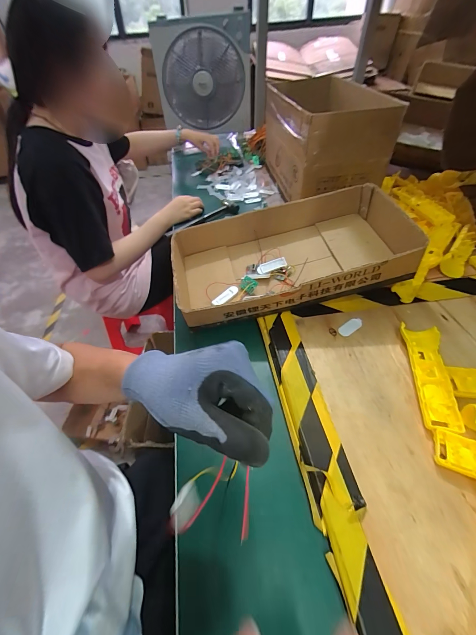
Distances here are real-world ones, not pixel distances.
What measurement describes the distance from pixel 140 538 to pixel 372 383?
403 mm

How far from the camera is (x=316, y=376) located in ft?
1.468

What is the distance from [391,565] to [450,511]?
8.8 centimetres

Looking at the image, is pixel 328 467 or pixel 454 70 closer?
pixel 328 467

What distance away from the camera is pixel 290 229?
629 mm

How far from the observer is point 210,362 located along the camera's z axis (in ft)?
0.698

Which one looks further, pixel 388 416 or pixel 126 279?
pixel 126 279

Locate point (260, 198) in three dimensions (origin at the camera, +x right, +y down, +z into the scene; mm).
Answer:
(66, -373, 845)

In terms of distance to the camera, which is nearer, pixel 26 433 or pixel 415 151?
pixel 26 433

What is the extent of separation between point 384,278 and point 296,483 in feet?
1.127

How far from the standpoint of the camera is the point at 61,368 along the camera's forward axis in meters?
0.335

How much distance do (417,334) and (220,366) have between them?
1.326 feet

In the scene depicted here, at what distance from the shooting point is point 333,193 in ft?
1.899

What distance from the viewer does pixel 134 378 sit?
0.250m

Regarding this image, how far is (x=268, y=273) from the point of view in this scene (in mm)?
558

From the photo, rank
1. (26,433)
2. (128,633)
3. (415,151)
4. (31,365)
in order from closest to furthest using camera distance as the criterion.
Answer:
(26,433)
(31,365)
(128,633)
(415,151)

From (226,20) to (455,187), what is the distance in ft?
2.989

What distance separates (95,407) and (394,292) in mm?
1182

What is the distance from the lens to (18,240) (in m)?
2.074

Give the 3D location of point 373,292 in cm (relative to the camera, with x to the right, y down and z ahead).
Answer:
(25.3, -5.3, 54.7)

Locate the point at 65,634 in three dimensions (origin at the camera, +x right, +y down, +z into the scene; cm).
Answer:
(-17.0, 30.5, 30.0)

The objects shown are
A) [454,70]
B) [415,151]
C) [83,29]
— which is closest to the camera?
[83,29]

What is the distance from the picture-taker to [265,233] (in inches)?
24.67
